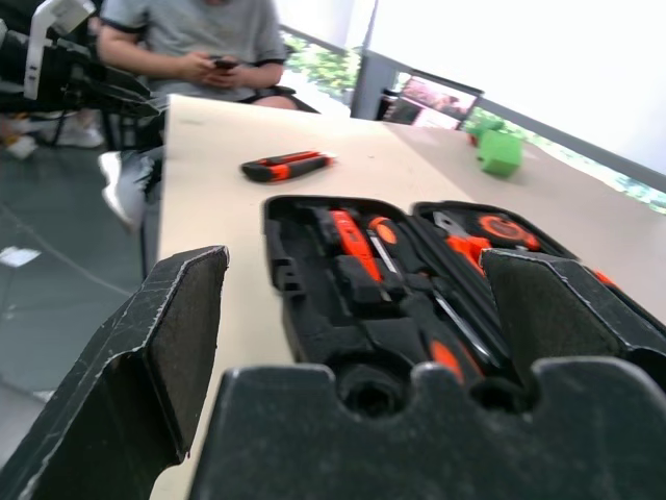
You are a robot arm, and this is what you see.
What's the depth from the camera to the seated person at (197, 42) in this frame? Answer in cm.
115.2 cm.
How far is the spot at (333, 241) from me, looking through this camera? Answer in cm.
34.7 cm.
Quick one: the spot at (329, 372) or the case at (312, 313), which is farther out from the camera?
The case at (312, 313).
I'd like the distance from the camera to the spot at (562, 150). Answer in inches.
34.9 in.
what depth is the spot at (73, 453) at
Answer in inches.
2.0 in.
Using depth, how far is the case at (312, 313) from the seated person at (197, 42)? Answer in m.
1.146 m.
